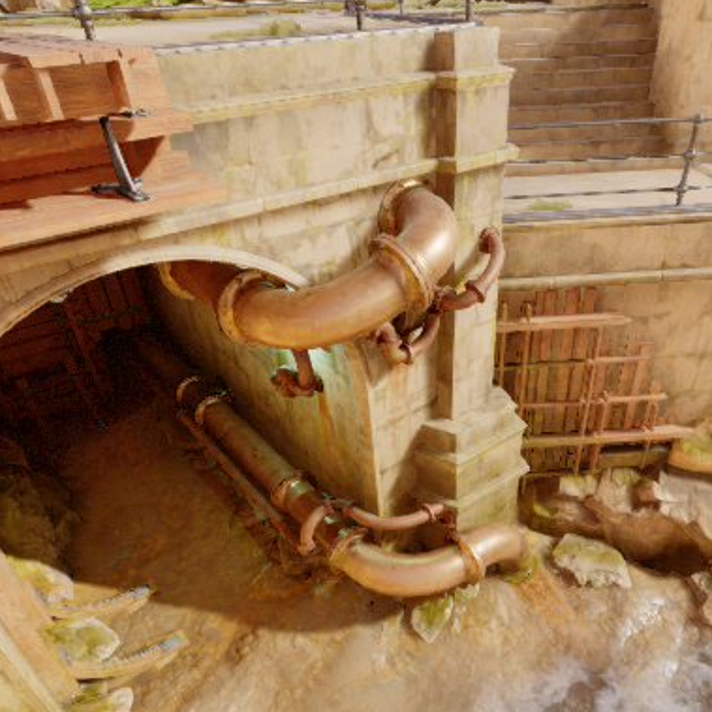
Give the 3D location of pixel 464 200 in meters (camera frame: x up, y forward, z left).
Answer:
(1.49, 6.21, -1.12)

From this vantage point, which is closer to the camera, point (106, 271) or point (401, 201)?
point (106, 271)

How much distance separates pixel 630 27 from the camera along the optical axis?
10.2 m

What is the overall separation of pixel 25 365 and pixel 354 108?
391 inches

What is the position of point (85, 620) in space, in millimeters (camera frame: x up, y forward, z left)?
(-3668, 8149, 3672)

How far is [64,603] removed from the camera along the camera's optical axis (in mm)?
8400

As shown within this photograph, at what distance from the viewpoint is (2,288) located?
442 centimetres

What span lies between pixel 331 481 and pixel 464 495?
6.86 feet

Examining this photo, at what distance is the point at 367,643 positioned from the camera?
7382 millimetres

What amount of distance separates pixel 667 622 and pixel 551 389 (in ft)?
11.8

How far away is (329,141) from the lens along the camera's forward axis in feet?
17.7

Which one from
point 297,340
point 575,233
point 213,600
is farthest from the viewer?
point 213,600

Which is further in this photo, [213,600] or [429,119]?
[213,600]

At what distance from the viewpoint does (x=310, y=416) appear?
8.40 m

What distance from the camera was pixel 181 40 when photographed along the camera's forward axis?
6.22 m

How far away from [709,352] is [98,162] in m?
7.46

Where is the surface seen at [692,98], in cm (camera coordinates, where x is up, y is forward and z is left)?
(349, 856, -470)

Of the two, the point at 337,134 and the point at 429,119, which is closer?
the point at 337,134

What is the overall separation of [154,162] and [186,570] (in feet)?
21.3

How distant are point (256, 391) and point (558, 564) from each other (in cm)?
544

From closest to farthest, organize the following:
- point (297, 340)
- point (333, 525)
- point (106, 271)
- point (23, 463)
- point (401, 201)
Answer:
1. point (106, 271)
2. point (297, 340)
3. point (401, 201)
4. point (333, 525)
5. point (23, 463)

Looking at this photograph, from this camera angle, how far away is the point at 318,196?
212 inches

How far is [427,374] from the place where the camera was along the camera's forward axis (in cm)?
710
